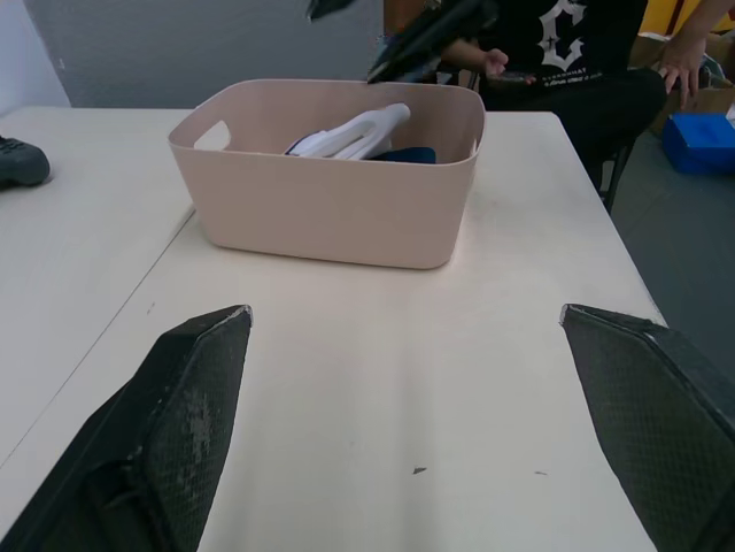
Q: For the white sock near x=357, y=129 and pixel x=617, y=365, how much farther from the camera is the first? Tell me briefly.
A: That's about 29.8 cm.
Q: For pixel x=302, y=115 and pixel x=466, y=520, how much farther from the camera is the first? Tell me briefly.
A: That's about 22.4 cm.
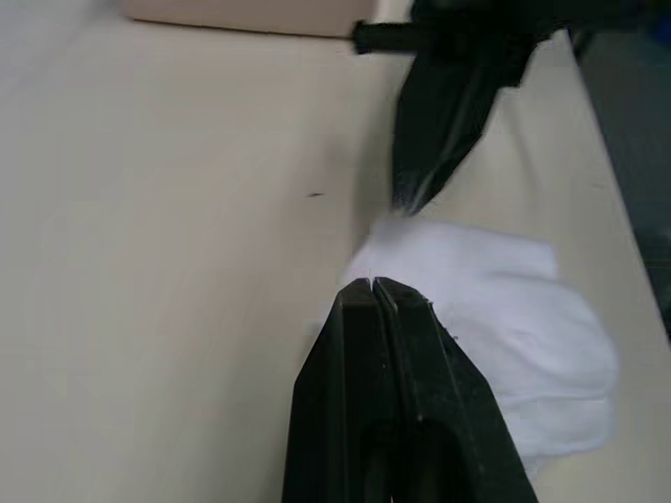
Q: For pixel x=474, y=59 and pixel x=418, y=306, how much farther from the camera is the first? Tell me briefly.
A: That's about 6.3 cm.
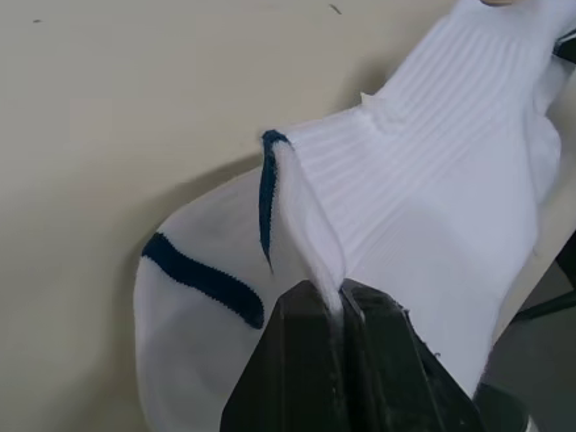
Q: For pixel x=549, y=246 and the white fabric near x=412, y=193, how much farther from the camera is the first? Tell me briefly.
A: That's about 12.2 cm.
